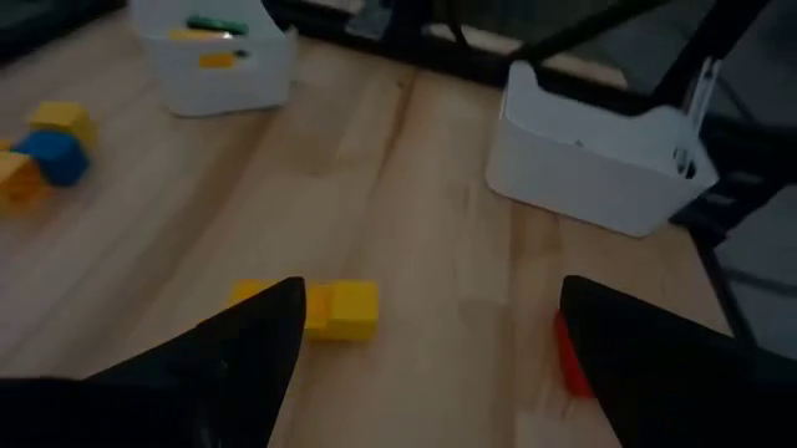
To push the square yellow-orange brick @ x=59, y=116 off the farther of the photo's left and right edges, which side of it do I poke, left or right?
left
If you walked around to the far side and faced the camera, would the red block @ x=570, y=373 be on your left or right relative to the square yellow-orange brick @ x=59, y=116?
left
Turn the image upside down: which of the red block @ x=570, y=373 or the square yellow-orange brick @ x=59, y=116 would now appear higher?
the red block
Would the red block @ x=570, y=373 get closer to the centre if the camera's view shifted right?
yes
